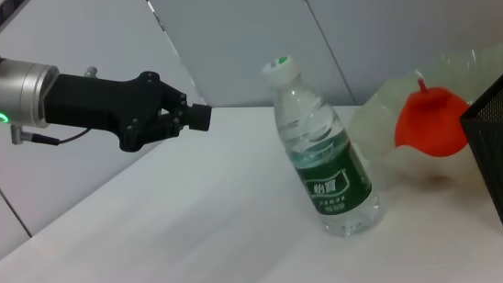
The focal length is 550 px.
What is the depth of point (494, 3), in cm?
59.9
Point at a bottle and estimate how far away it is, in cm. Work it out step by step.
Location: (328, 166)
Opposite edges: (275, 60), (360, 231)
Apparent size = √((360 - 275)² + (231 - 60)²) = 191 px
Actual size ≈ 18.5 cm
Distance from the camera = focal length × actual size / apparent size = 550 × 18.5 / 191 = 53.3 cm
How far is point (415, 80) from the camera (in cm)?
66.3
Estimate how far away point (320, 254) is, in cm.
52.7
